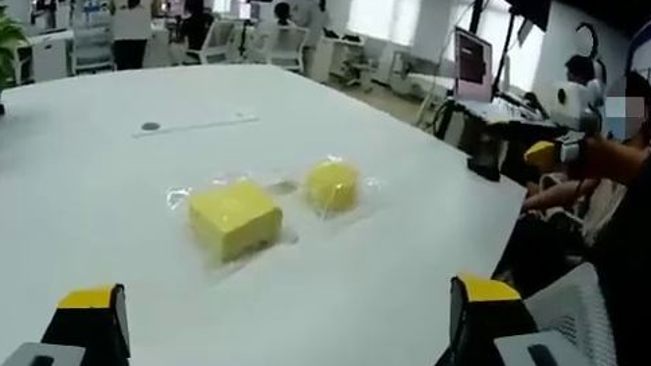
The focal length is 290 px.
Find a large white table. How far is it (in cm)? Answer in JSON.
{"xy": [55, 234], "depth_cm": 24.6}
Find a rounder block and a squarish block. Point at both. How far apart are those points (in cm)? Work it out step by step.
Rounder block: pixel (332, 187), depth: about 38.8 cm
Squarish block: pixel (236, 218), depth: about 29.0 cm
Difference in the image plane: about 11.7 cm
Depth difference = 38.8 - 29.0 = 9.8 cm
Straight-line distance = sqrt(difference in the image plane^2 + depth difference^2) = sqrt(11.7^2 + 9.8^2) = 15.3 cm
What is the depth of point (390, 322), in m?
0.237
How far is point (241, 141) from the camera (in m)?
0.540
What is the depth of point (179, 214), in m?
0.335
